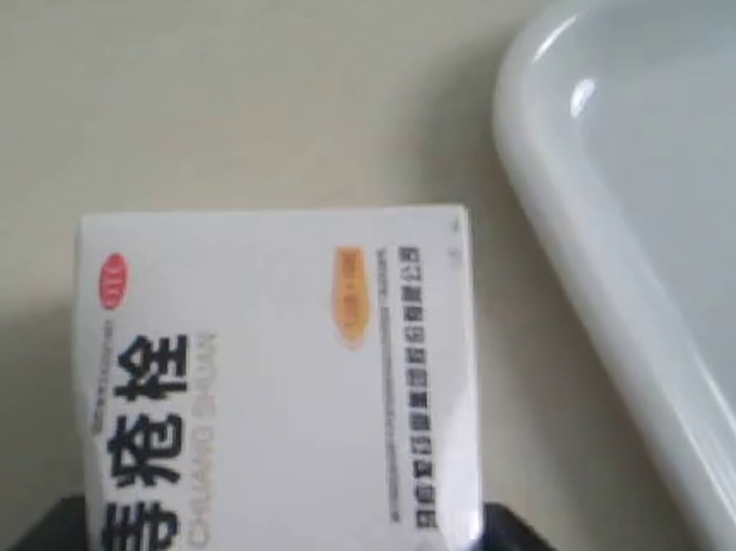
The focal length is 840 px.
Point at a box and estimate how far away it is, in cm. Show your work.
Position in the image: (275, 362)
Endpoints: (89, 508), (478, 489)
Apparent size = √((478 - 89)² + (508 - 489)²) = 389 px
Real size ≈ 4.7 cm
Distance = focal length · real size / apparent size = 840 · 4.7 / 389 = 10.1 cm
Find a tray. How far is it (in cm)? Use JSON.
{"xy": [666, 98], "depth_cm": 18.6}
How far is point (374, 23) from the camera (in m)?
0.199
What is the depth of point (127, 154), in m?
0.189
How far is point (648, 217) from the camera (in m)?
0.176
